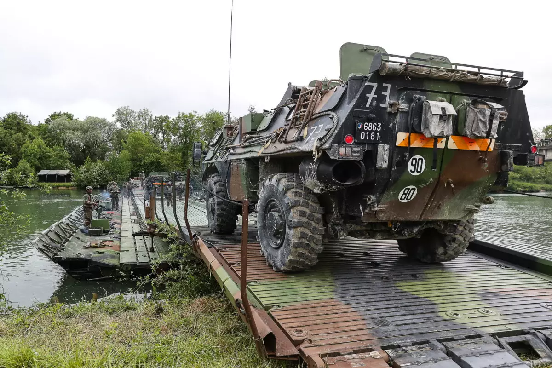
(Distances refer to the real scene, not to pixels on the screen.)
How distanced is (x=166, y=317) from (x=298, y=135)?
2.73m

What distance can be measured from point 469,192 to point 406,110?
127 cm

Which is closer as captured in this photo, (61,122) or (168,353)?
(168,353)

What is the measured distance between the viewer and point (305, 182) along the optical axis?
4816 millimetres

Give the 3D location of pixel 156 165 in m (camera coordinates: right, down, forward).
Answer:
(-14.57, -2.27, 53.31)

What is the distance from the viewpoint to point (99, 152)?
61.8 m

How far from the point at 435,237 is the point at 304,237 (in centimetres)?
201

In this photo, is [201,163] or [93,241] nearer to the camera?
[201,163]

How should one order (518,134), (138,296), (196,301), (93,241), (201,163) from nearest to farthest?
(518,134), (196,301), (138,296), (201,163), (93,241)

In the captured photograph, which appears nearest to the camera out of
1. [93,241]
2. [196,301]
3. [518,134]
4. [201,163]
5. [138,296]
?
[518,134]

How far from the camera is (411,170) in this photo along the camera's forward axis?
4.47m

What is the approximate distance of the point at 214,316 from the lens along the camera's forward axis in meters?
5.29

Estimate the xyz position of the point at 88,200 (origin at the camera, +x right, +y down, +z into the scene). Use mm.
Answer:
(-6838, 611, 15891)

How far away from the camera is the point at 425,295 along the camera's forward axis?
4.52 meters

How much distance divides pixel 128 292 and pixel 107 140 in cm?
5926

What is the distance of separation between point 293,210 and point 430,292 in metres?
1.69

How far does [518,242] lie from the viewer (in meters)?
11.2

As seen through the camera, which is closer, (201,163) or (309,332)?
(309,332)

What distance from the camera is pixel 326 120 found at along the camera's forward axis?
14.8 ft

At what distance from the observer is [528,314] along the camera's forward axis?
4059 millimetres

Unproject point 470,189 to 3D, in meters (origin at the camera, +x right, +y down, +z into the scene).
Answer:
(2.15, 0.06, 4.81)

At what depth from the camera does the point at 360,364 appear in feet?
9.74

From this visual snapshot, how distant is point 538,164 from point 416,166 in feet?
5.29
